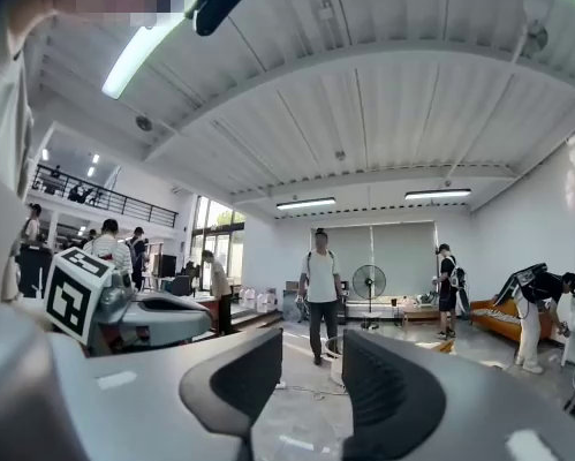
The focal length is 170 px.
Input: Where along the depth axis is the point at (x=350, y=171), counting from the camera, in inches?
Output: 102.4 inches or so.
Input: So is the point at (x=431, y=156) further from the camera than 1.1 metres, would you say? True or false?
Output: True
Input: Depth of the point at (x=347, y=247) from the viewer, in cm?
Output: About 442.3 centimetres.
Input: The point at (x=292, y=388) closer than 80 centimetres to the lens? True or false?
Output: False
